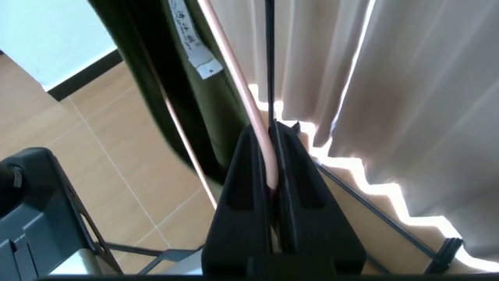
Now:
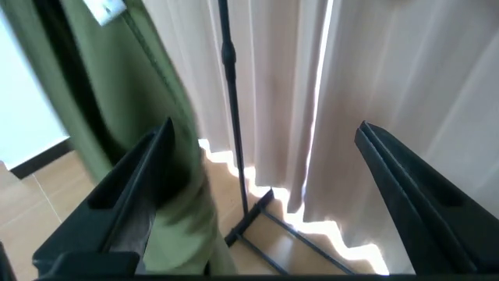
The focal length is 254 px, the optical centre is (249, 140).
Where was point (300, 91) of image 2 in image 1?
[347, 14]
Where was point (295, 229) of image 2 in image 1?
[319, 162]
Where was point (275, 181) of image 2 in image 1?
[303, 114]
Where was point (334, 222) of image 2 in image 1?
[360, 159]
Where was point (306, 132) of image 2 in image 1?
[347, 63]
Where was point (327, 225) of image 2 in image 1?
[352, 162]
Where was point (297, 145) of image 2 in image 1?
[333, 78]
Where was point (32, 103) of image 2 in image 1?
[57, 23]
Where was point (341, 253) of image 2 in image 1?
[362, 188]
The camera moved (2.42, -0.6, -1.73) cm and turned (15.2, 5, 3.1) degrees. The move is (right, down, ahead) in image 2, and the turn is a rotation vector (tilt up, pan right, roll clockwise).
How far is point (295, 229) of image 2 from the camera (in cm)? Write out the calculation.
In image 1: (319, 162)
Lens distortion: small
Without the rotation = (319, 162) rotated by (-15.2, -5, -3.1) degrees = (302, 228)
Parallax in x = 302 - 295 = 7 px, too small to triangulate
Estimated depth ≈ 109.8 cm
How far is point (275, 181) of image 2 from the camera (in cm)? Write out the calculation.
In image 1: (303, 114)
Lens distortion: small
Without the rotation = (303, 114) rotated by (-15.2, -5, -3.1) degrees = (281, 179)
Parallax in x = 281 - 275 = 6 px, too small to triangulate
Estimated depth ≈ 108.7 cm
